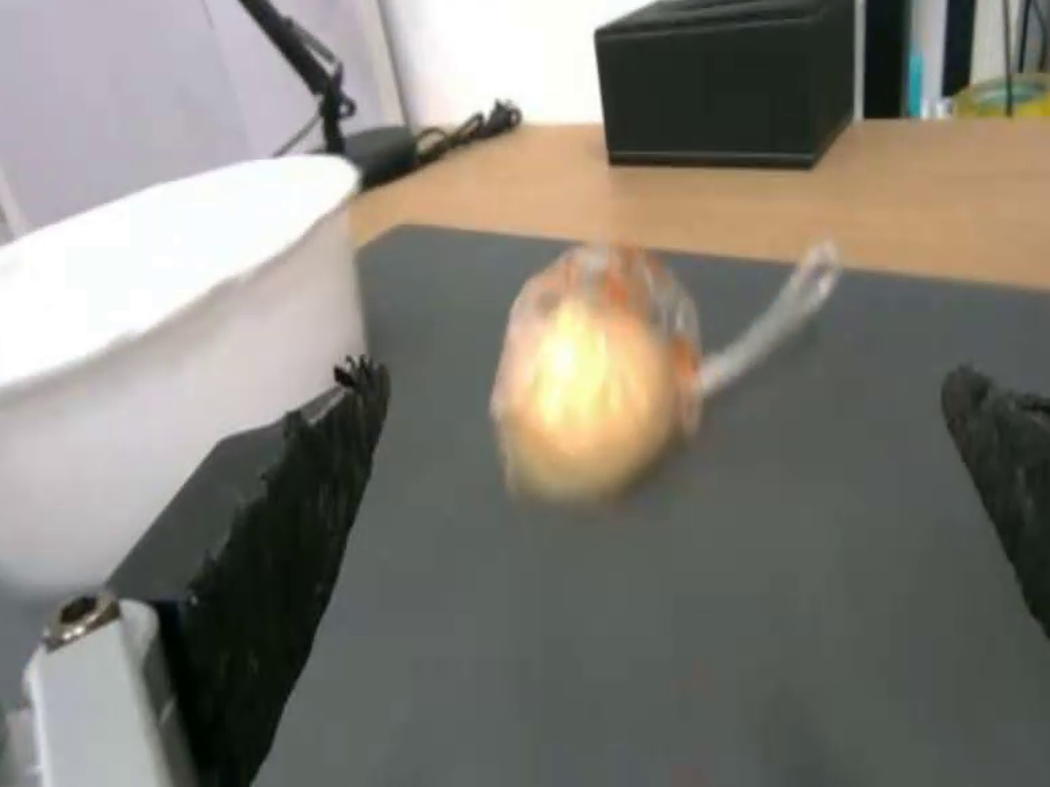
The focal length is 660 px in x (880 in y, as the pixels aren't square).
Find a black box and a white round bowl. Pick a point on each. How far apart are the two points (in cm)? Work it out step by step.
Black box: at (729, 77), depth: about 53.9 cm
White round bowl: at (153, 364), depth: about 24.7 cm
Offset across the image: about 32.8 cm
Depth offset = 53.9 - 24.7 = 29.2 cm
Distance = sqrt(offset across the image^2 + depth offset^2) = sqrt(32.8^2 + 29.2^2) = 43.9 cm
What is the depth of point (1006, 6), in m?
1.44
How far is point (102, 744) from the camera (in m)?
0.06
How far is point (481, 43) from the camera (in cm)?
83.5
